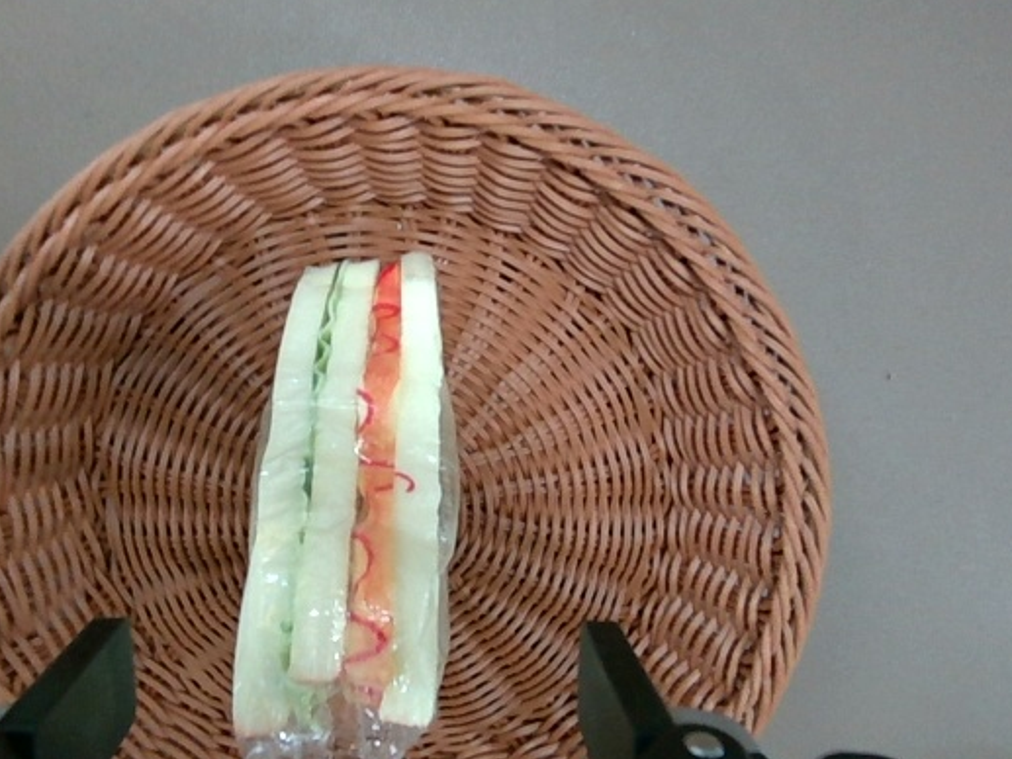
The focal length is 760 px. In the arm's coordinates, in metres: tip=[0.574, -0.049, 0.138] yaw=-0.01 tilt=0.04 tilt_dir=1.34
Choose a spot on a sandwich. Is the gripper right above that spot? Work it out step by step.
Sandwich: at (349, 517)
Going straight down, the gripper lands at: (367, 594)
Offset right in the image ≈ -0.005 m
Offset up in the image ≈ 0.015 m
Image right, in the arm's axes = (cos(yaw), sin(yaw)) = (cos(-0.01), sin(-0.01)) = (1.000, -0.010)
Image up, in the arm's axes = (-sin(yaw), cos(yaw)) = (0.010, 1.000)
Move = offset right × image right + offset up × image up = -0.005 × (1.000, -0.010) + 0.015 × (0.010, 1.000) = (-0.005, 0.015) m
Goal = tip + move = (0.574, -0.049) + (-0.005, 0.015) = (0.569, -0.034) m
Distance to move = √((-0.005)² + 0.015²) = 0.016 m
Lined up (within 0.02 m)? 0.016 < 0.02, so yes
